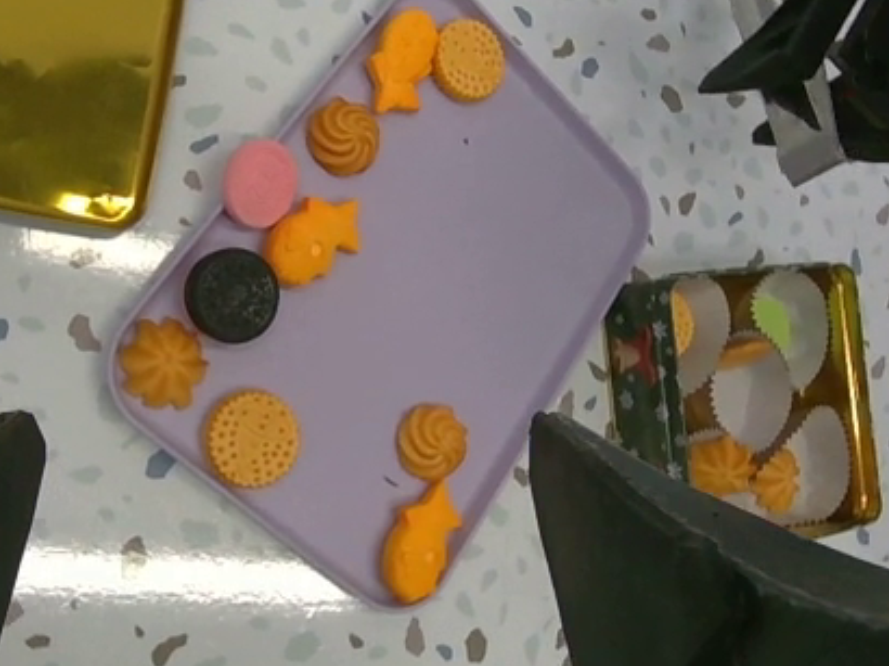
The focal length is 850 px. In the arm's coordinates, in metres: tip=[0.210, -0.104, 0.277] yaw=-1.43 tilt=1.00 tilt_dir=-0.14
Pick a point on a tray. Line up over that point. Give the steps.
Tray: at (532, 231)
Spot straight below the gripper: (72, 395)
Offset right in the image ~ 0.261 m
Offset up in the image ~ 0.095 m
Image right, in the arm's axes = (cos(yaw), sin(yaw)) = (cos(-1.43), sin(-1.43)) = (0.140, -0.990)
Image up, in the arm's axes = (-sin(yaw), cos(yaw)) = (0.990, 0.140)
Move = offset right * image right + offset up * image up = 0.261 * (0.140, -0.990) + 0.095 * (0.990, 0.140) = (0.131, -0.245) m
Target = tip + move = (0.210, -0.104) + (0.131, -0.245) = (0.341, -0.349) m
Length of the move = sqrt(0.131**2 + (-0.245)**2) = 0.278 m
Lined up to begin with (within 0.02 m)? 0.278 >= 0.02, so no
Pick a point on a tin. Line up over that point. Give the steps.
Tin: at (629, 372)
Spot straight below the gripper: (72, 395)
Offset right in the image ~ 0.320 m
Offset up in the image ~ 0.012 m
Image right, in the arm's axes = (cos(yaw), sin(yaw)) = (cos(-1.43), sin(-1.43)) = (0.140, -0.990)
Image up, in the arm's axes = (-sin(yaw), cos(yaw)) = (0.990, 0.140)
Move = offset right * image right + offset up * image up = 0.320 * (0.140, -0.990) + 0.012 * (0.990, 0.140) = (0.057, -0.315) m
Target = tip + move = (0.210, -0.104) + (0.057, -0.315) = (0.267, -0.419) m
Length of the move = sqrt(0.057**2 + (-0.315)**2) = 0.320 m
Lined up to begin with (within 0.02 m)? 0.320 >= 0.02, so no
